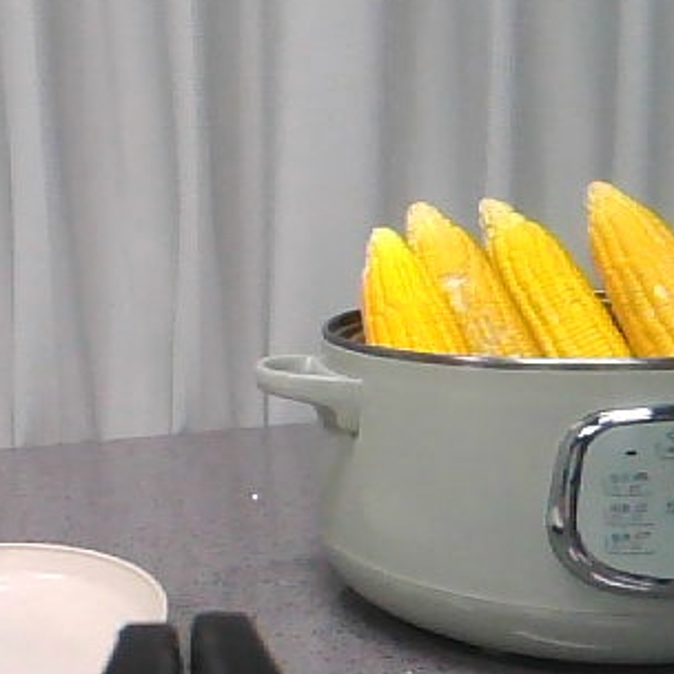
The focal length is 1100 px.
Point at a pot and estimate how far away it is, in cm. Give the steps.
Position in the image: (562, 508)
Edge pixels: (561, 359), (572, 658)
Apparent size = √((572 − 561)² + (658 − 359)²) = 299 px
Actual size ≈ 11.9 cm
Depth = focal length × actual size / apparent size = 1100 × 11.9 / 299 = 43.8 cm
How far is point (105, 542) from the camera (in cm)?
65.1
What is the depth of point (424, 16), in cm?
89.9
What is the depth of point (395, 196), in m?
0.923
